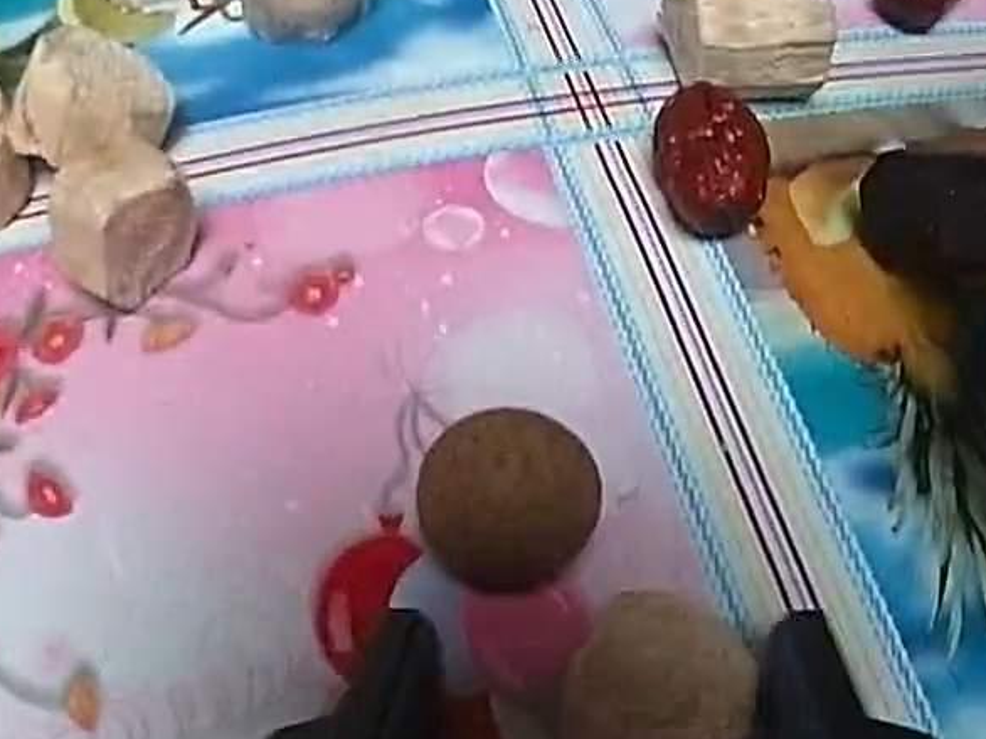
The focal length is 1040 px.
depth of the wrinkled red date at (705, 137)
A: 7.5 cm
B: 16.4 cm
=> B: 16.4 cm
What's the wrinkled red date at (705, 137)'s width?
A: 1.9 cm
B: 3.8 cm
=> A: 1.9 cm
